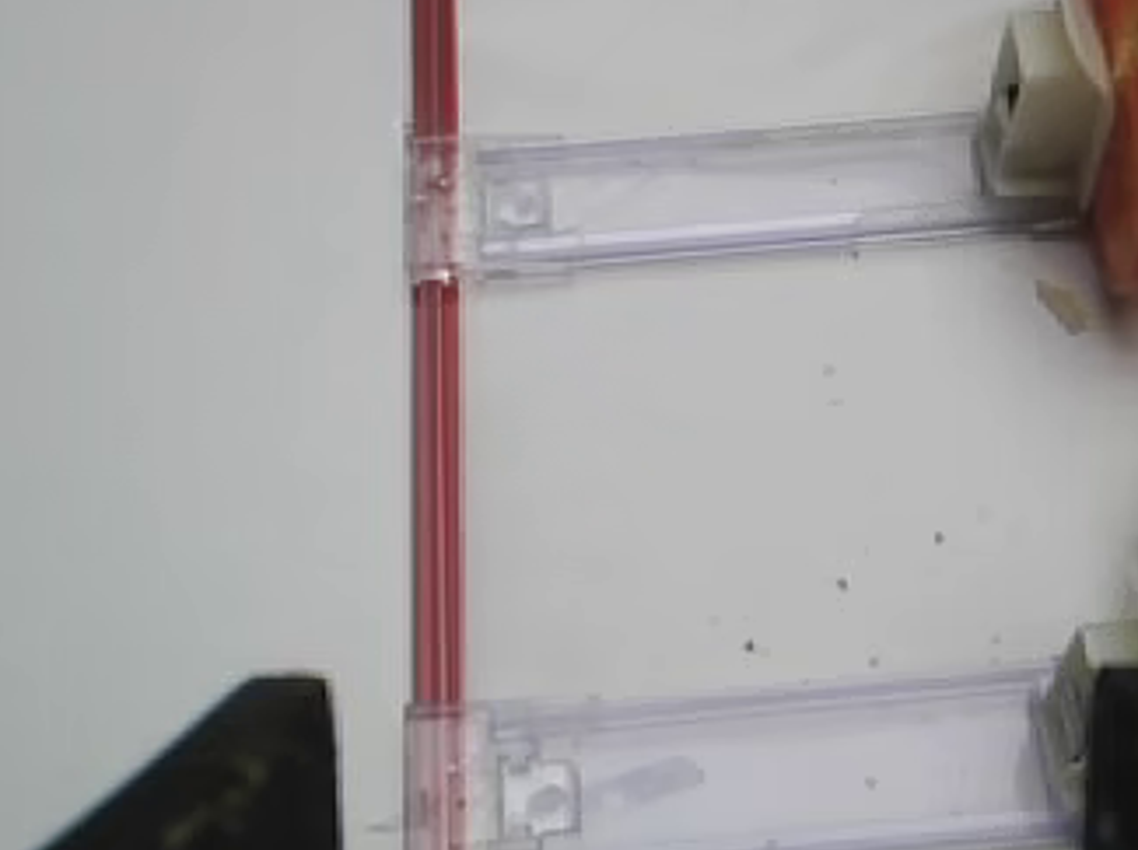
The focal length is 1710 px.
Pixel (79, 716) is 0.0 centimetres above the table.
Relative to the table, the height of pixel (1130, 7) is 5.6 centimetres.
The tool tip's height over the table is 20.3 centimetres.
